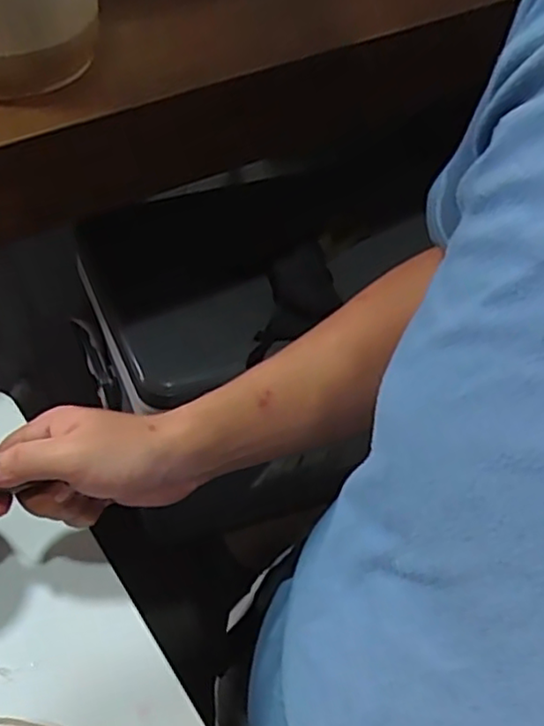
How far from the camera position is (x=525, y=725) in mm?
207

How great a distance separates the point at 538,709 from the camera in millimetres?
200

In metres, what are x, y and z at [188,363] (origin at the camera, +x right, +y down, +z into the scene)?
(-0.094, 0.008, 0.710)

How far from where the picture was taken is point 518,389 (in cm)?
20.6

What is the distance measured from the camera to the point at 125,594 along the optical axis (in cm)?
42.0

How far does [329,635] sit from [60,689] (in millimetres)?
194

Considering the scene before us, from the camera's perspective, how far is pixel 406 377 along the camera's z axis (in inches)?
10.03

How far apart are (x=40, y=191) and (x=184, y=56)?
14.6 cm

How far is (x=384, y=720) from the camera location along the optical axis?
10.01 inches

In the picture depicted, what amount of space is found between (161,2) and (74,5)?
0.371 ft

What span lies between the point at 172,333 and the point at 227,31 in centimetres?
28.2

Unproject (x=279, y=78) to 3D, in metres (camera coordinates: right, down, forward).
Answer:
(-0.002, -0.206, 0.560)

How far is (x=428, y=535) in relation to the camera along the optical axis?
9.36 inches

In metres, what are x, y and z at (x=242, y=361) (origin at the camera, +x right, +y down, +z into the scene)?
(-0.038, 0.007, 0.728)

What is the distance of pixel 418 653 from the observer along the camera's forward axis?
248 mm

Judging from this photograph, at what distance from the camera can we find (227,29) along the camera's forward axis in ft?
1.84
